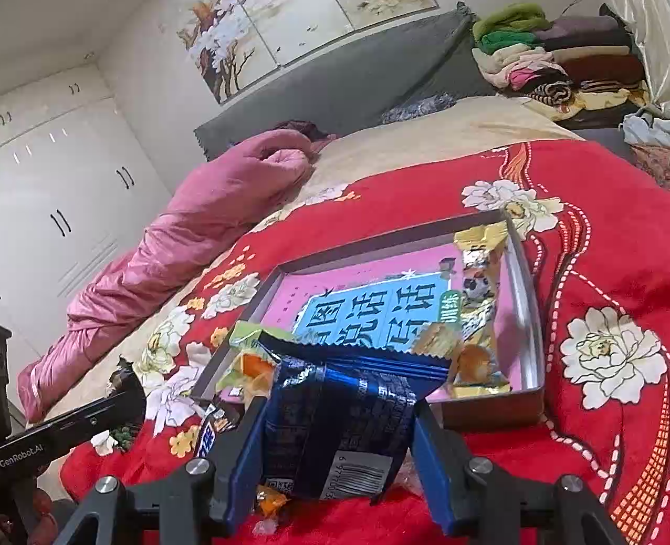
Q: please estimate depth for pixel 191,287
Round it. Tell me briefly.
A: Its depth is about 74 centimeters.
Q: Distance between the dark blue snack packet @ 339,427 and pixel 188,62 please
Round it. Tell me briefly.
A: I'd say 299 centimeters.
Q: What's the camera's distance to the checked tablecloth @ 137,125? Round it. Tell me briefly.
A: I can't find the checked tablecloth in this picture.
